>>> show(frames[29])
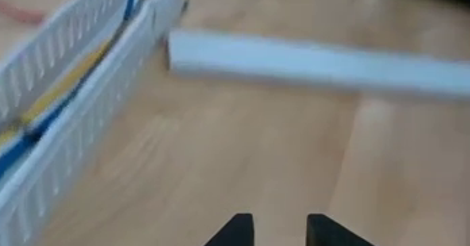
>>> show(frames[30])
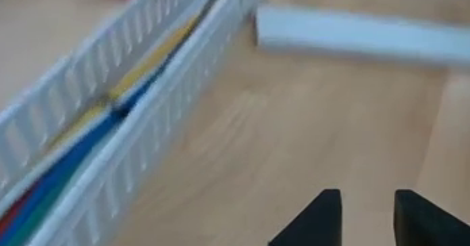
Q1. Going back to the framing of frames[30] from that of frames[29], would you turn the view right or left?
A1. left

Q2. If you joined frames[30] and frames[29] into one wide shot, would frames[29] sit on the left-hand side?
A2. no

